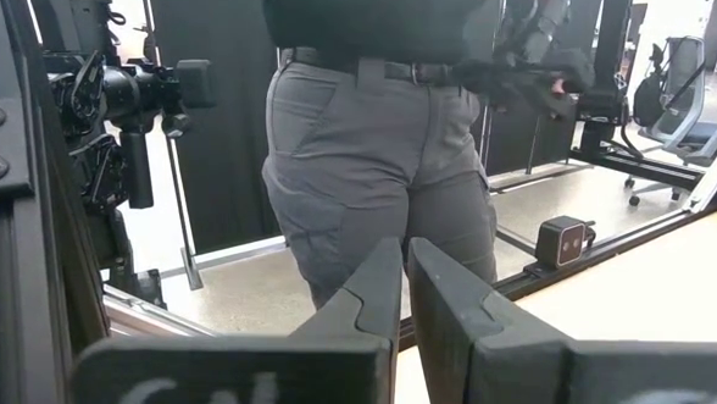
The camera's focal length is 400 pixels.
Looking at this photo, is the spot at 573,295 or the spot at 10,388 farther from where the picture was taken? The spot at 573,295.
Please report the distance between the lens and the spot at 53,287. It's 0.118 m away.
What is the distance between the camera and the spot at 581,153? 0.899 m or so.
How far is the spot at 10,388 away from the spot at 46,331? ~0.015 m
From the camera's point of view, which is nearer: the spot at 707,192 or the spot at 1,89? The spot at 1,89 sits closer.
